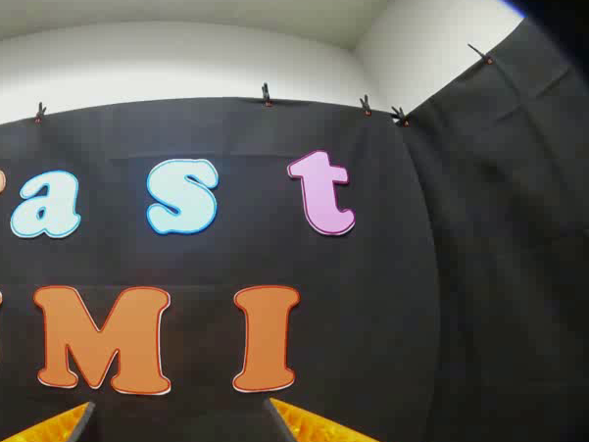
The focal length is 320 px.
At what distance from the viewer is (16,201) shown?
0.637m

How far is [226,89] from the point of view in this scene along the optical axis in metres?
1.073

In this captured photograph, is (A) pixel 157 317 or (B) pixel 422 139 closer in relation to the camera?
(A) pixel 157 317

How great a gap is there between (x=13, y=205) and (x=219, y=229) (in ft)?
1.925

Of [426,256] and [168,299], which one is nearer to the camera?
[168,299]

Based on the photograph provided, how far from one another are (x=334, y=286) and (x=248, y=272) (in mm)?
215

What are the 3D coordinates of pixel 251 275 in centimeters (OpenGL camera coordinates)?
(-9.6, -14.2, -71.6)

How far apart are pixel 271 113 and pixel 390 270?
2.029 feet

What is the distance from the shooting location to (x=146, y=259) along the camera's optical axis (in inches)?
26.27

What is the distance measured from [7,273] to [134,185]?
17.08 inches

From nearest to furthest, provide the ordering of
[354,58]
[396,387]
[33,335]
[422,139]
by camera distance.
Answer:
[33,335], [396,387], [422,139], [354,58]

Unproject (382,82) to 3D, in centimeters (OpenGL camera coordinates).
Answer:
(46.7, 72.6, -132.6)

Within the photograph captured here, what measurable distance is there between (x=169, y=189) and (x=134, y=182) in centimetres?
9.6

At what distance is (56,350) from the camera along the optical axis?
51.8cm

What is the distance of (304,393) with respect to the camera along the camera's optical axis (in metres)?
0.646

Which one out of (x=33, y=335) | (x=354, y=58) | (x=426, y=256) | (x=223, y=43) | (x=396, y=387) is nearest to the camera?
(x=33, y=335)

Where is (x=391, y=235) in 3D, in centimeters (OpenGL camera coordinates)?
(27.6, -3.6, -87.9)

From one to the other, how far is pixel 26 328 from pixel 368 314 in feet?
2.793

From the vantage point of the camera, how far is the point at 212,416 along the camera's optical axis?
0.570 m

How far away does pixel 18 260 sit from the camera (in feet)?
1.893

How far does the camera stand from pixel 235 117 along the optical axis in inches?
36.02

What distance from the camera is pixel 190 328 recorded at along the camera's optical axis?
0.627 meters

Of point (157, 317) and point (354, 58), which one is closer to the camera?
point (157, 317)
